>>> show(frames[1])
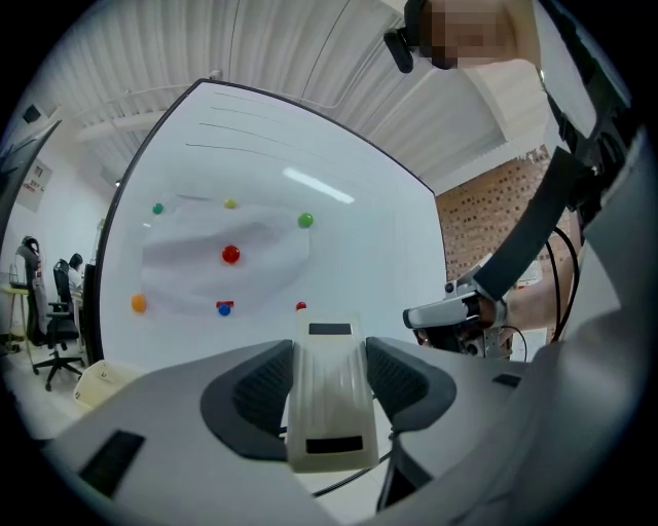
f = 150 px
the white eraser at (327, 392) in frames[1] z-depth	7.8 cm
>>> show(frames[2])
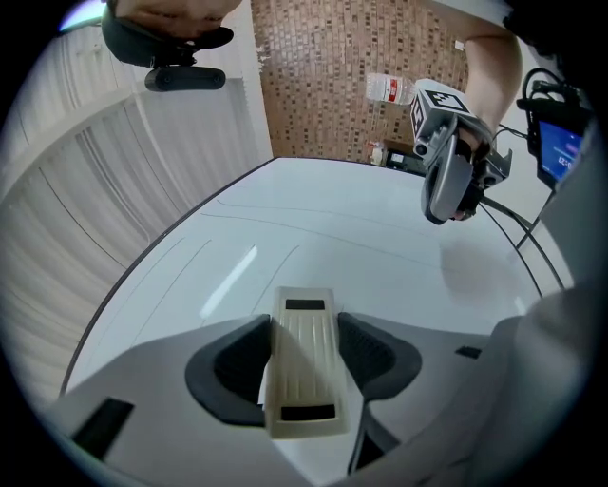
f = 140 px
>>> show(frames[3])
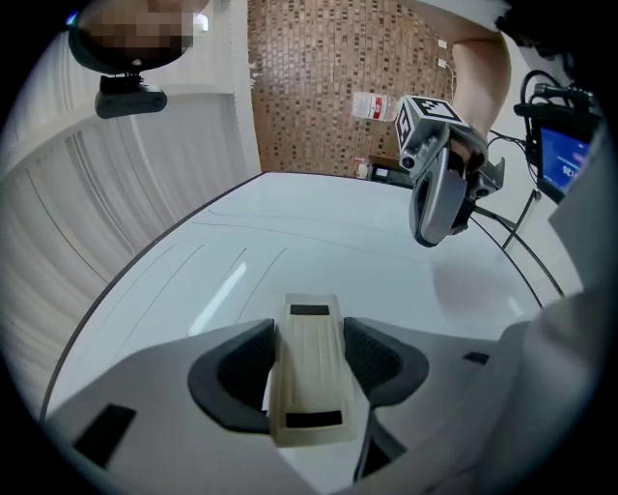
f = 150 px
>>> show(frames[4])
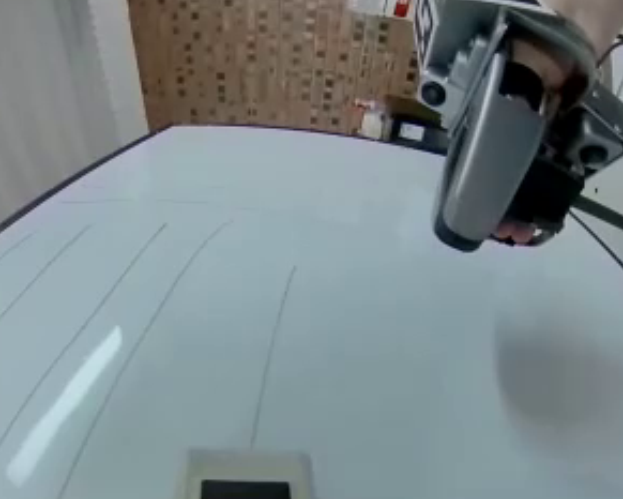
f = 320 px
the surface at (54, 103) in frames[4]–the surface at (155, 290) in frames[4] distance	223.1 cm
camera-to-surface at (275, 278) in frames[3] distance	19.0 cm
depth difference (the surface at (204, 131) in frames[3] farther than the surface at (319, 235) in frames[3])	98.2 cm
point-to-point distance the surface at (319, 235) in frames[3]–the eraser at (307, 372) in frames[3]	21.5 cm
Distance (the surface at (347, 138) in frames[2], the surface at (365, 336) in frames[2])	203.3 cm
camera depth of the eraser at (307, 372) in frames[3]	7.7 cm
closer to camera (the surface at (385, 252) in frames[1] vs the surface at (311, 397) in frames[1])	the surface at (311, 397) in frames[1]
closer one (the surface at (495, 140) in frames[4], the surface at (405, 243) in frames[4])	the surface at (495, 140) in frames[4]
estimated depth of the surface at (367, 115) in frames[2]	125.0 cm
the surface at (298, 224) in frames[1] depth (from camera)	32.8 cm
